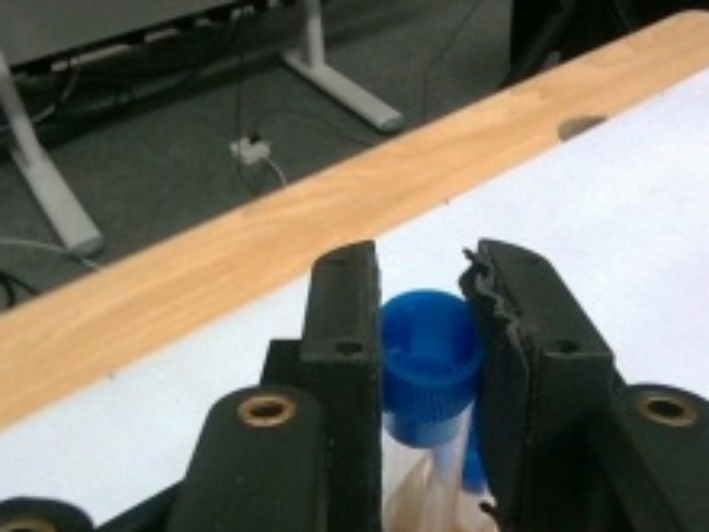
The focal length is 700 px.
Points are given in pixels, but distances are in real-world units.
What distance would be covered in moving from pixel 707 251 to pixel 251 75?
1.685 meters

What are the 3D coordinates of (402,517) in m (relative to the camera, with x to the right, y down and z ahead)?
(0.007, 0.036, 0.099)

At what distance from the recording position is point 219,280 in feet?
1.254

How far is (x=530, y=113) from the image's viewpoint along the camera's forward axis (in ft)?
1.656

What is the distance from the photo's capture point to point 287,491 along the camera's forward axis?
0.060 metres

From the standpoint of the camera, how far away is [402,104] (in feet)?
5.668

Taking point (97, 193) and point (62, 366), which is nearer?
point (62, 366)

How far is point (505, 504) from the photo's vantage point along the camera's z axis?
0.083 metres

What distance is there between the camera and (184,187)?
1506mm

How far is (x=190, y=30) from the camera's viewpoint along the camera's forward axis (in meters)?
2.106

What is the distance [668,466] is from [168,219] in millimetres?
1427

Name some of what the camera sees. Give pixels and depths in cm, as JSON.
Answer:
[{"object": "blue-capped tube", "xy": [428, 360], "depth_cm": 9.4}]

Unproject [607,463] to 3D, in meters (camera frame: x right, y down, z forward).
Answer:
(0.025, 0.020, 0.069)

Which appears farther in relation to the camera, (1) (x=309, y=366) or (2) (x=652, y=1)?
(2) (x=652, y=1)

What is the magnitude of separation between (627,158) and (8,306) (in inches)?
46.45

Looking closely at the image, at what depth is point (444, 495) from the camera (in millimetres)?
99

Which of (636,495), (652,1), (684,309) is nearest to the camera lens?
(636,495)

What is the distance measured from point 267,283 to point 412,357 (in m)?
0.290
